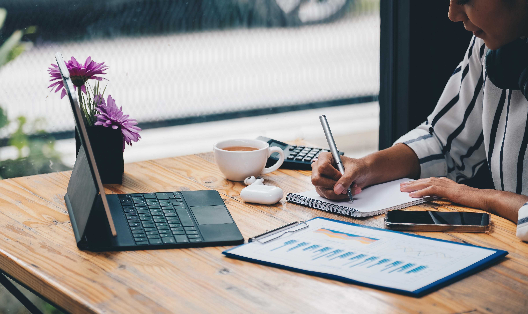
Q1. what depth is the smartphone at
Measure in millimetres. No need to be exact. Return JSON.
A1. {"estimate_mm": 945}

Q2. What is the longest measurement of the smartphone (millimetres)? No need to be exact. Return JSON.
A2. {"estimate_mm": 136}

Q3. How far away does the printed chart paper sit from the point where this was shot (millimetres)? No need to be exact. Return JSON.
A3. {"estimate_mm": 858}

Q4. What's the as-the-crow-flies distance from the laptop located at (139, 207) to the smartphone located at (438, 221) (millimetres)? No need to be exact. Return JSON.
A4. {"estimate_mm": 400}

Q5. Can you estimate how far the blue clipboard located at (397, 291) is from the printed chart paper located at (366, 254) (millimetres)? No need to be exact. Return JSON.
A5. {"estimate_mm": 84}

